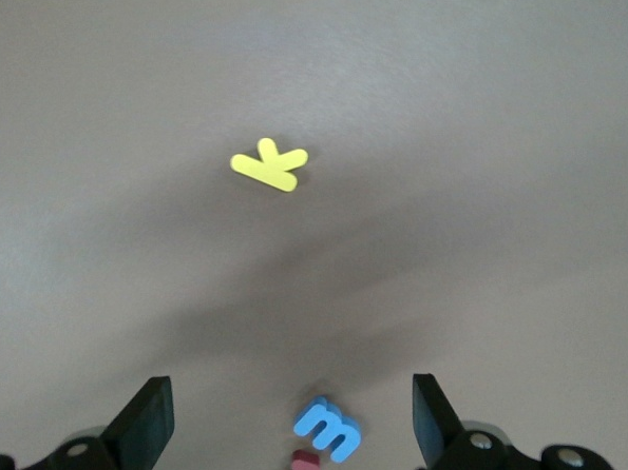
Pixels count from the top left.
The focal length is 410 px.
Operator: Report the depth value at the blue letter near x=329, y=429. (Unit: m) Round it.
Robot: 0.23 metres
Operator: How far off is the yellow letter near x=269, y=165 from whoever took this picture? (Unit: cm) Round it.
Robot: 20 centimetres
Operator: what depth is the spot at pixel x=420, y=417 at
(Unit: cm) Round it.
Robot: 14 centimetres
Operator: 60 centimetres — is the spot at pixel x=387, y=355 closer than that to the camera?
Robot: yes
